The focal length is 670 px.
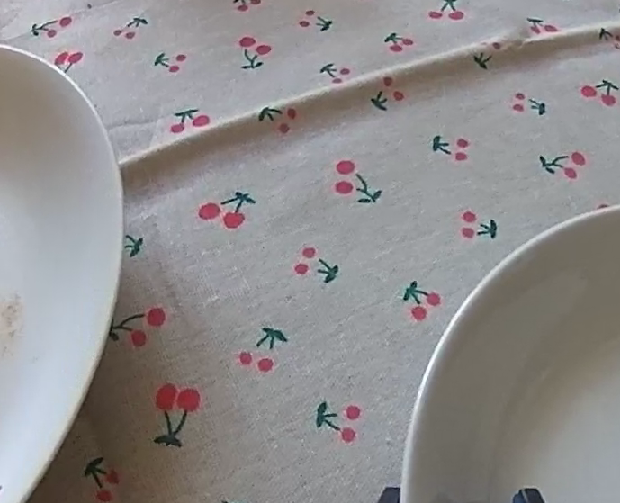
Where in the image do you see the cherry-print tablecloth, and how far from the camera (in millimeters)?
[328,102], 235 millimeters

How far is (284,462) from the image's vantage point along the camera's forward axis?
0.562ft

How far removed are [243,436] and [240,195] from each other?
3.11 inches

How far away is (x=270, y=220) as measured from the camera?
212mm

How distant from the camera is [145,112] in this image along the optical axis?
0.773 ft

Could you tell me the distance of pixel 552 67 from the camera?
0.254 metres

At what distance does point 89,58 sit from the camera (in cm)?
25.2

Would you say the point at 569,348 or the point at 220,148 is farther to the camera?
the point at 220,148

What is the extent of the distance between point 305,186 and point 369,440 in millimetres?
86

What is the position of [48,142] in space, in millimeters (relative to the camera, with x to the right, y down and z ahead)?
(-83, -35, 198)

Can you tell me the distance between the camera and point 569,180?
22.3 cm

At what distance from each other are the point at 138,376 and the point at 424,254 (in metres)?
0.093

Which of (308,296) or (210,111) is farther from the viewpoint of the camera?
(210,111)

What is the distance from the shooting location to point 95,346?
15.3 centimetres

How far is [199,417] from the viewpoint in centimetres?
17.7

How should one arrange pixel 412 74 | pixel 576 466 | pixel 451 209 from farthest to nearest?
1. pixel 412 74
2. pixel 451 209
3. pixel 576 466

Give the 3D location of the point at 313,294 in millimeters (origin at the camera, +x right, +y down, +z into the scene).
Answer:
(1, 13, 198)
